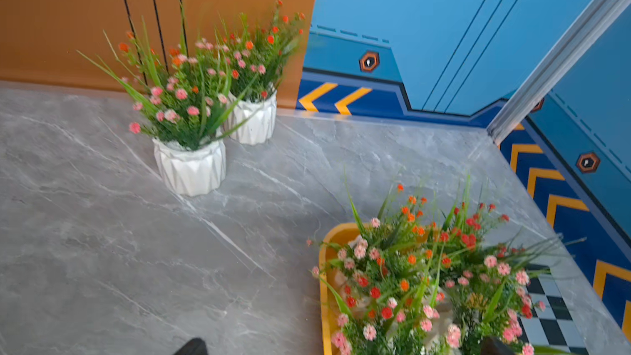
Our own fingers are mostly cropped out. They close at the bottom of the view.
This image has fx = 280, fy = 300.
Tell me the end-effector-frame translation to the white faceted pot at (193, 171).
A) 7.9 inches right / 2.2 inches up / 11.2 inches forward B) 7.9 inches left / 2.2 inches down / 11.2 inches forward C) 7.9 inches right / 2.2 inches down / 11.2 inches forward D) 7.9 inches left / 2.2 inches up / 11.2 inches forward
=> B)
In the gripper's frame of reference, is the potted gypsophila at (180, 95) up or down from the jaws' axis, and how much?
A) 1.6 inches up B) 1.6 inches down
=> A)
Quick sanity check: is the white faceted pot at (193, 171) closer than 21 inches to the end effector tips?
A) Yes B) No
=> A)
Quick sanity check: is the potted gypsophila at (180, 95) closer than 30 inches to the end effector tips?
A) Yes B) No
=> A)
